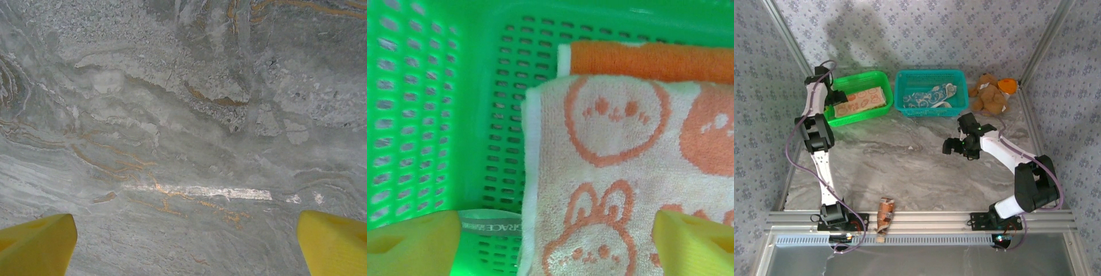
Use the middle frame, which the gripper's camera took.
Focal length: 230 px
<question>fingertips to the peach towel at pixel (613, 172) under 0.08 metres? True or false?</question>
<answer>True</answer>
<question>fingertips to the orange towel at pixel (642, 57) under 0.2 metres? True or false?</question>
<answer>True</answer>
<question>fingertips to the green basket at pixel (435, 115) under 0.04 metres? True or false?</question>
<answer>False</answer>
